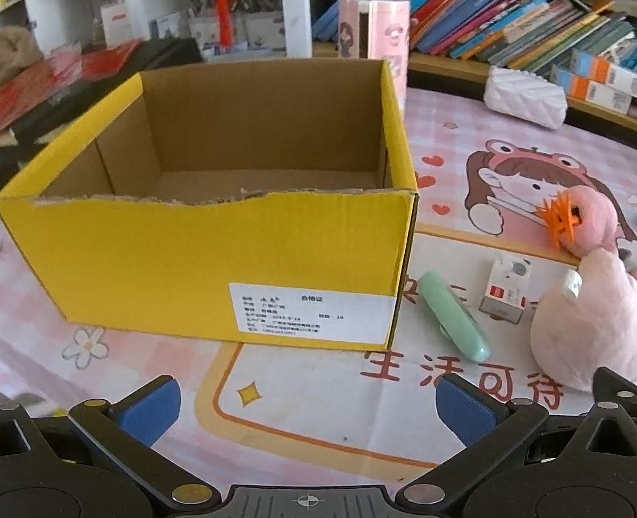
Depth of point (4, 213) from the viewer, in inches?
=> 7.2 inches
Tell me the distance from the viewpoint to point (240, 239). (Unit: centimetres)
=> 18.2 centimetres
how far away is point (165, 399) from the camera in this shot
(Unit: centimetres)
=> 11.5 centimetres
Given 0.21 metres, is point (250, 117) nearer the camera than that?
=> no
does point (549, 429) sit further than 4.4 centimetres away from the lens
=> yes
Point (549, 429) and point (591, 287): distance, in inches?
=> 5.5 inches
